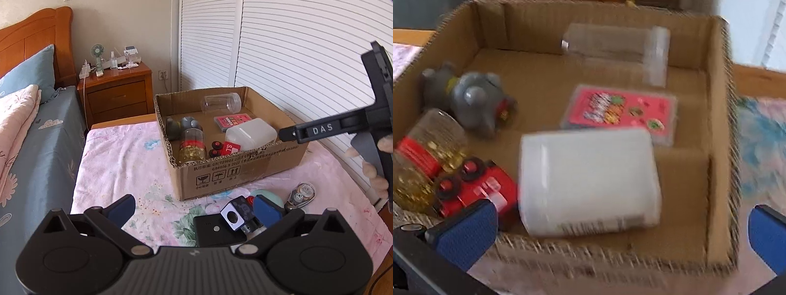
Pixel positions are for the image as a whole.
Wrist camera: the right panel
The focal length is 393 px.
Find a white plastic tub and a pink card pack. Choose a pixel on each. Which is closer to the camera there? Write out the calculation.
White plastic tub: at (587, 183), depth ≈ 22.6 cm
Pink card pack: at (622, 112), depth ≈ 31.7 cm
Compare the depths: 22.6 < 31.7
Closer: white plastic tub
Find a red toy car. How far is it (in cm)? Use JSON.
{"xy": [475, 183], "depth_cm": 23.9}
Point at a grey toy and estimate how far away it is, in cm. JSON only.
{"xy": [475, 99], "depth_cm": 28.2}
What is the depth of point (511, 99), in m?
0.323
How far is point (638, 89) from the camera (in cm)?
36.0
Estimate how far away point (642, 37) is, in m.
0.341
